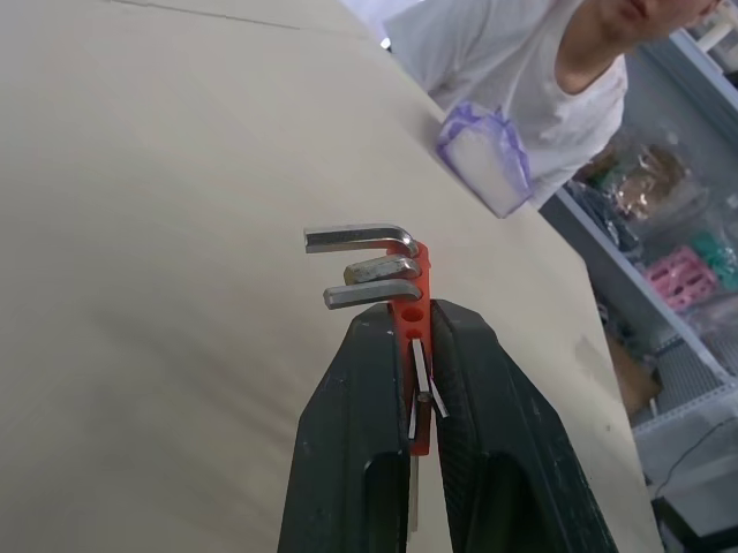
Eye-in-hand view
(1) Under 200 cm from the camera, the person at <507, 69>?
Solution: yes
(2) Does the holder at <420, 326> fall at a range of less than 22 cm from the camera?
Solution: yes
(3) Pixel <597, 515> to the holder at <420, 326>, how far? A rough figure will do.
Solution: around 4 cm
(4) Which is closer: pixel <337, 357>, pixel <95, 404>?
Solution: pixel <337, 357>
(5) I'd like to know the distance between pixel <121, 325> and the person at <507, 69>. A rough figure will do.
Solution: around 82 cm
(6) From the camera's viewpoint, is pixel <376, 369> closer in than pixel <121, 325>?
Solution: yes
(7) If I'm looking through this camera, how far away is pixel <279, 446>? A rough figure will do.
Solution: around 13 cm
